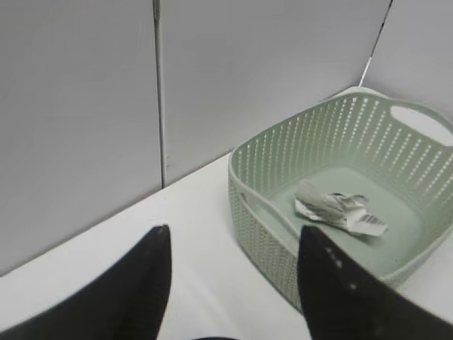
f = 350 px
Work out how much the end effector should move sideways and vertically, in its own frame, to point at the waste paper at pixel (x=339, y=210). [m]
right: 0.101 m, down: 0.089 m

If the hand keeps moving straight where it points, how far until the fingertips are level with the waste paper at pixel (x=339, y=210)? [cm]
18.5 cm

